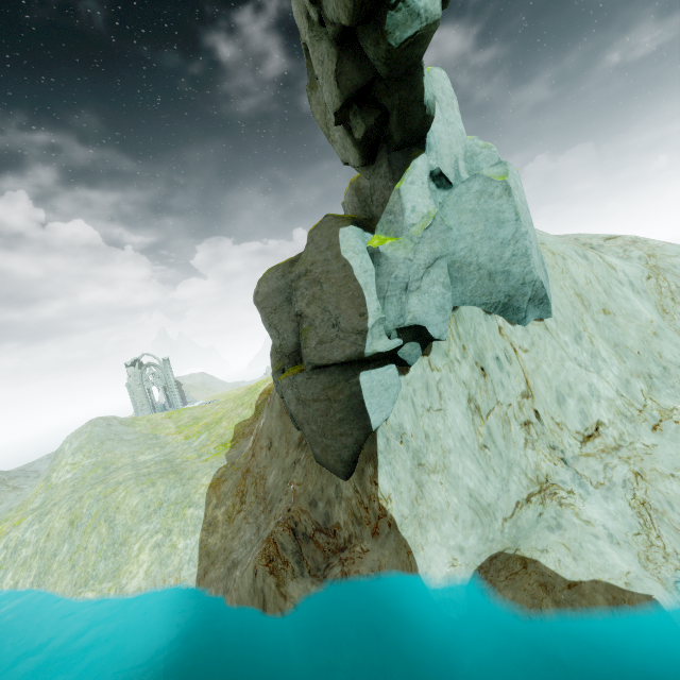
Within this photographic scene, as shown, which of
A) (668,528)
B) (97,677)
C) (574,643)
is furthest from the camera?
(97,677)

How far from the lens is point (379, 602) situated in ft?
40.7

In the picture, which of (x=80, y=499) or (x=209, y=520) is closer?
(x=209, y=520)

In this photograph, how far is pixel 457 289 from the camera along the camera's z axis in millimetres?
14195

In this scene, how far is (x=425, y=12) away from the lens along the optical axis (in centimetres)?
998

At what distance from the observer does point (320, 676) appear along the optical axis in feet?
38.0

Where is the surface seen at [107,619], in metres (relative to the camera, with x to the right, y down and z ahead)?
(-10.98, 13.24, 16.08)

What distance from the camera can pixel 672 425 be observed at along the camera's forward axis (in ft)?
38.9

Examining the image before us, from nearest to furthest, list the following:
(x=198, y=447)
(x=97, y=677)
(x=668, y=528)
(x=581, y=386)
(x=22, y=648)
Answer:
(x=668, y=528), (x=581, y=386), (x=97, y=677), (x=22, y=648), (x=198, y=447)

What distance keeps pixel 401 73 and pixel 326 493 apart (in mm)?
16664

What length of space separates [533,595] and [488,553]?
1.99 m

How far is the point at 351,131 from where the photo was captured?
14305 mm

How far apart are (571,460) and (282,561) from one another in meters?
11.7

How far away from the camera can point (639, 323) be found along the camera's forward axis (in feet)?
44.9

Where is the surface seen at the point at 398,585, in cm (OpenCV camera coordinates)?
(218, 909, 1257)

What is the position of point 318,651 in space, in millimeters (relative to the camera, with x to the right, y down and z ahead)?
(-765, 10956, 11945)

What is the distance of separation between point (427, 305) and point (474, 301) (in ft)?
6.65

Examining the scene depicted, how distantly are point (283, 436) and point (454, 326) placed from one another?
10.9 meters

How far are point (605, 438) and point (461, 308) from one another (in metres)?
6.91

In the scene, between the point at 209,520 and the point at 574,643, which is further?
the point at 209,520

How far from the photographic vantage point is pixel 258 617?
13.1 metres

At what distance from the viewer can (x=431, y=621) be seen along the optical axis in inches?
442

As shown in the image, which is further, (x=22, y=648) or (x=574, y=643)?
(x=22, y=648)
